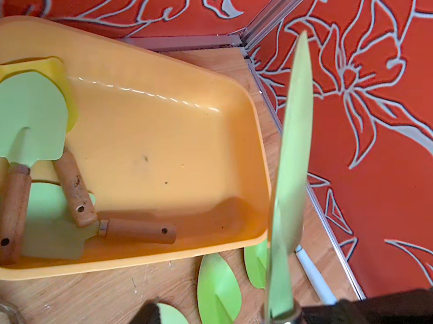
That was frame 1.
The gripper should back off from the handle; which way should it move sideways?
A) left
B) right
B
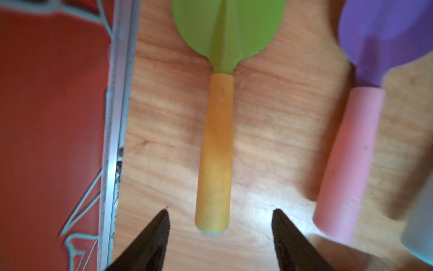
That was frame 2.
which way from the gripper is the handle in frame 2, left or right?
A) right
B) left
A
